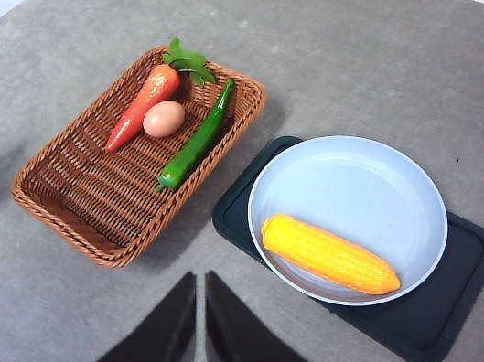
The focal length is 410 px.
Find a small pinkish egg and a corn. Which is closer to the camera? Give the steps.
Small pinkish egg: at (163, 119), depth ≈ 52.6 cm
Corn: at (330, 253), depth ≈ 40.0 cm
Depths: 40.0 < 52.6
Closer: corn
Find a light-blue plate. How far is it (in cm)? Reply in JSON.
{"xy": [375, 176], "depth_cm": 47.6}
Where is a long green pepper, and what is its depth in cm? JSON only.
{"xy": [196, 143], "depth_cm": 50.9}
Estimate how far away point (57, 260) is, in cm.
49.5
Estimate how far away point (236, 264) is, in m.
0.46
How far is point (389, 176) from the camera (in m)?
0.47
